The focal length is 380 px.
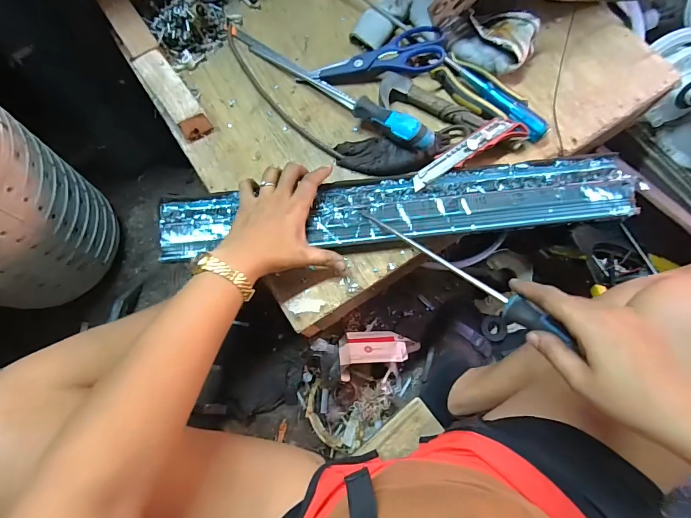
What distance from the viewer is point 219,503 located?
0.363 m

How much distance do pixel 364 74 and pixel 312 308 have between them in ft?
1.090

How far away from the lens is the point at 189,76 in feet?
1.765

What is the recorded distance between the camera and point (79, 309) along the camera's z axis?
0.786 metres

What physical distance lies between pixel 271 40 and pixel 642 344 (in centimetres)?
57.5

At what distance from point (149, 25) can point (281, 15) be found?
0.186 metres

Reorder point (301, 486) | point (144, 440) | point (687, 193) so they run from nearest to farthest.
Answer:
point (144, 440) < point (301, 486) < point (687, 193)

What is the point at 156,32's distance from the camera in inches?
20.73

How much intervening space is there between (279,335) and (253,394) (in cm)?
11.9

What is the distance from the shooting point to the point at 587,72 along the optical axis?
1.768 feet

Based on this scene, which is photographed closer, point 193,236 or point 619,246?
point 193,236

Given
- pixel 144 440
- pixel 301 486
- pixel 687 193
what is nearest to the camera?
pixel 144 440

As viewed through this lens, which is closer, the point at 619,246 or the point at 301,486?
the point at 301,486

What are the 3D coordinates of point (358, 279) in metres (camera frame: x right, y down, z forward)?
(0.016, 0.025, 0.457)

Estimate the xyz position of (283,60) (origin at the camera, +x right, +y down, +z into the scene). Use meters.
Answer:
(-0.090, -0.287, 0.546)

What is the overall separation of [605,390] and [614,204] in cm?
29.7

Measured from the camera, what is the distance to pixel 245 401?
2.329 feet

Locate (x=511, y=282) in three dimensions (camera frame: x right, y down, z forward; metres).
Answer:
(0.152, 0.022, 0.346)

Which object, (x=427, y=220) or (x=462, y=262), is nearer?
(x=427, y=220)

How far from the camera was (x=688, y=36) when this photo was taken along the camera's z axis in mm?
585

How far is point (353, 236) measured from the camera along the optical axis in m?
0.448

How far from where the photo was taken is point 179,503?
346 mm

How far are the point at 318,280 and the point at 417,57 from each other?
35.0 cm
